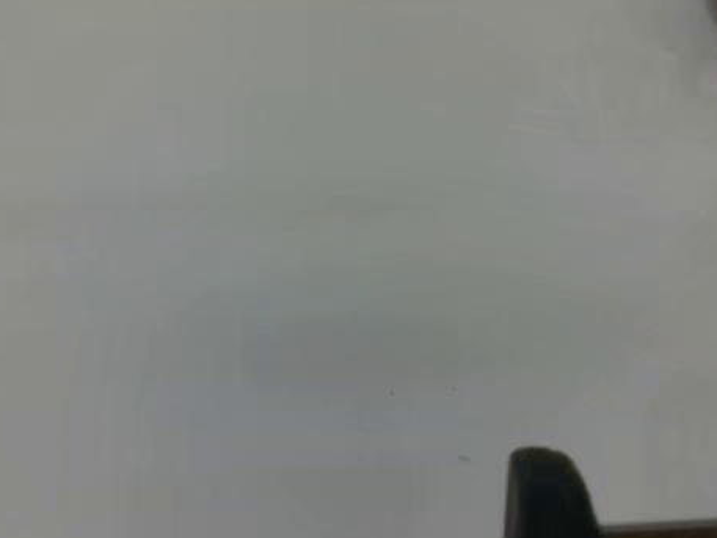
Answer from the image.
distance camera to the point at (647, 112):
55.5 centimetres
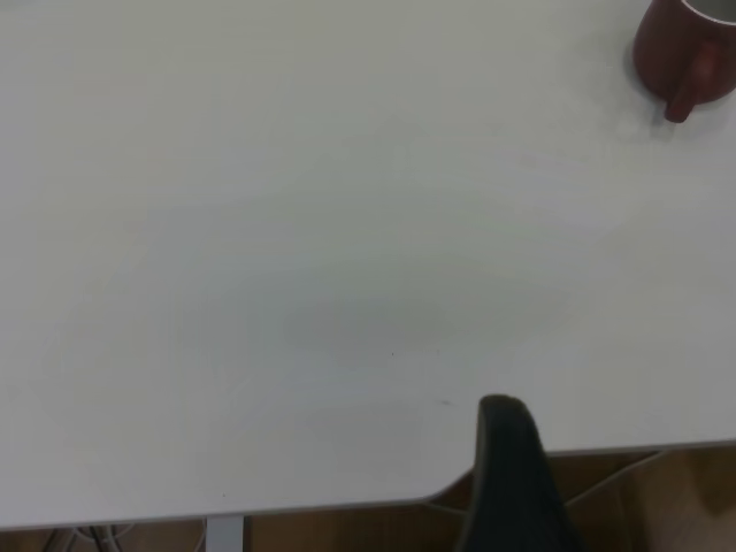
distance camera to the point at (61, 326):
49.0 centimetres
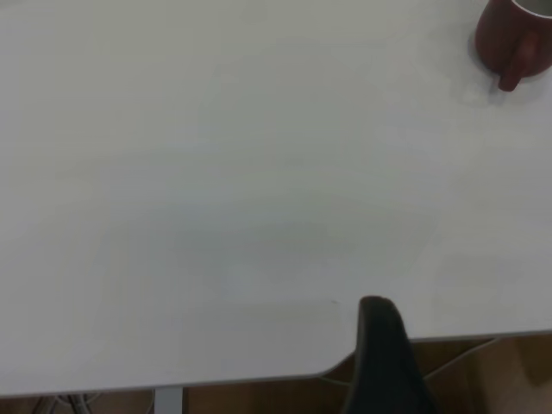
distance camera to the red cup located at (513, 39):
52.1 centimetres
